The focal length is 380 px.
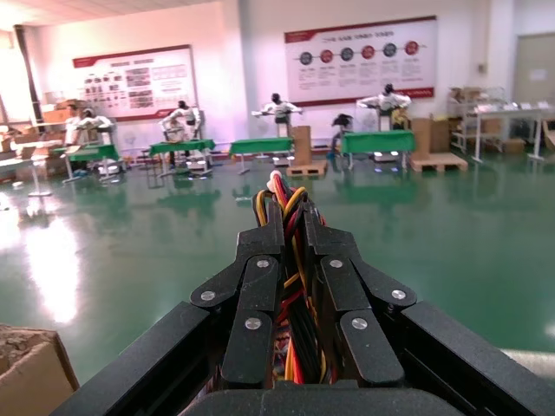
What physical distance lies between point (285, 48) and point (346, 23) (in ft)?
3.159

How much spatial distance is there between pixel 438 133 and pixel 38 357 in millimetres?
5809

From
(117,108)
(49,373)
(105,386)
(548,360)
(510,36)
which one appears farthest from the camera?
(117,108)

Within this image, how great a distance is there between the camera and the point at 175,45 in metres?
5.911

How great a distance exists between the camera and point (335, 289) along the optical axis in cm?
10.0

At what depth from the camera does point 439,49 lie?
556.9 cm

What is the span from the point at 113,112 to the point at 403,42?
4745 mm

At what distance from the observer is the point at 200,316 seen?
9.1 cm

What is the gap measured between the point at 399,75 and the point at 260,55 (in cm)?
214.5

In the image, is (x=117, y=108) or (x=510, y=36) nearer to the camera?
(x=510, y=36)

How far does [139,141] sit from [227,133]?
1537mm

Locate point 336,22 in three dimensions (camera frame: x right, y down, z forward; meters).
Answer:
(0.879, -2.775, 5.678)

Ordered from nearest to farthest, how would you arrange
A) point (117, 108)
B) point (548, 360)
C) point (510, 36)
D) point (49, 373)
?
point (49, 373) < point (548, 360) < point (510, 36) < point (117, 108)

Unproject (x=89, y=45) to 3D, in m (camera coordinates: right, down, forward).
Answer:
(-3.055, -2.643, 6.040)

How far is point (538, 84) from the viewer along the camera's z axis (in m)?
5.118

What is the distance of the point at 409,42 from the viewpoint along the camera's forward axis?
5.619 meters

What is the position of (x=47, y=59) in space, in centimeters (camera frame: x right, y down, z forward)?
(-384.3, -248.1, 616.7)

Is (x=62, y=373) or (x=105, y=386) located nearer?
(x=105, y=386)

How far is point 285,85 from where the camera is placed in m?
6.017

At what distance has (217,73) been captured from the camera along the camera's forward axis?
19.547ft

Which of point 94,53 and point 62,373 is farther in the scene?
point 94,53

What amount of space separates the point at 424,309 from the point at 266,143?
5.330 metres

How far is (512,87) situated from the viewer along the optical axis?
5.176 metres
